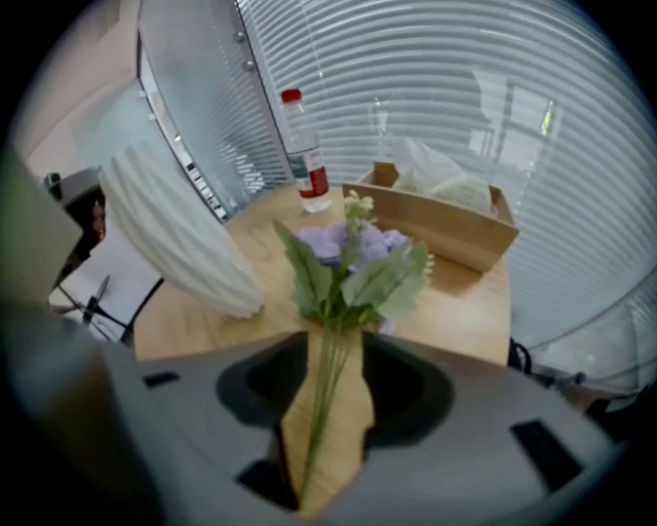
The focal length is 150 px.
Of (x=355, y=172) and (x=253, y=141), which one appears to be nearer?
(x=355, y=172)

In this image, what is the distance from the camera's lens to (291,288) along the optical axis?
20.7 centimetres

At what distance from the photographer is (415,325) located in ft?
0.48

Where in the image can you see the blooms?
(353, 247)

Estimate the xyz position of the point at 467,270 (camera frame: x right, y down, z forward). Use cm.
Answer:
(18.5, 1.4, 17.1)

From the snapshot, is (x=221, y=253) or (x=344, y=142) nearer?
(x=221, y=253)

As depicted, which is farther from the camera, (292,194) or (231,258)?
(292,194)

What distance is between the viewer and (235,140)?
47.9 centimetres

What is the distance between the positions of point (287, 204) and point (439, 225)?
334mm

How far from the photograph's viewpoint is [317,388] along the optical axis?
124mm

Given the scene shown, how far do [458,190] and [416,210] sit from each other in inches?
2.35

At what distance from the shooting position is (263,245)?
0.929ft

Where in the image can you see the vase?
(174,237)

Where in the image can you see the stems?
(326,402)

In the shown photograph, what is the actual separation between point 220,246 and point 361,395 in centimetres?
19.2

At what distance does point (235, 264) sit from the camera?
0.15 m

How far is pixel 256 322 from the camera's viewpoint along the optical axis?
18.2 centimetres

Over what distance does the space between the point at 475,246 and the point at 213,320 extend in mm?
373

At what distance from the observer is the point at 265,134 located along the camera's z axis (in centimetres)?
38.8

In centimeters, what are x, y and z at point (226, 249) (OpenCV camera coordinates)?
(-10.5, -1.1, 13.8)
